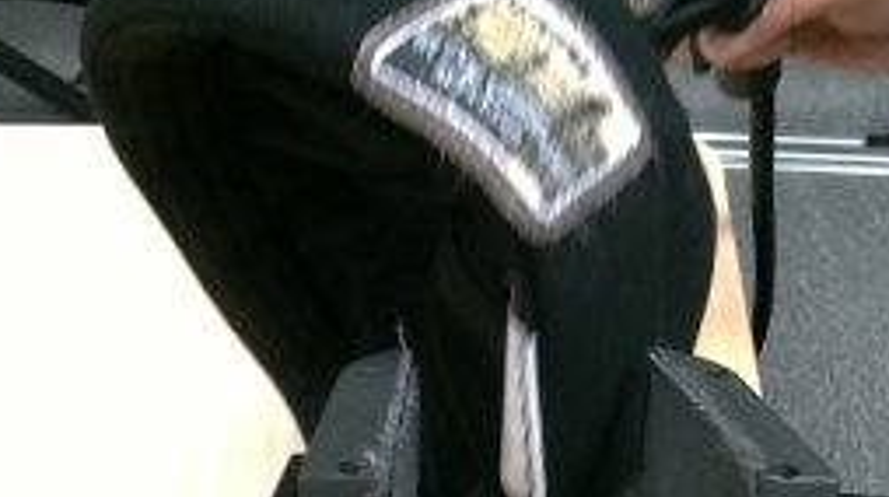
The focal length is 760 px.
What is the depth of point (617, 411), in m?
0.10
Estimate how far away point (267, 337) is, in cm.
16.8
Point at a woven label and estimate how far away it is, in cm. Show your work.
Pixel: (488, 71)
Edge pixels: (415, 5), (622, 188)
Apparent span = sqrt((622 - 415)^2 + (188 - 5)^2) = 276 px
Physical span ≈ 3.8 cm
Depth = focal length * physical span / apparent span = 760 * 3.8 / 276 = 10.5 cm
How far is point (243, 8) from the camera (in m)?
0.10
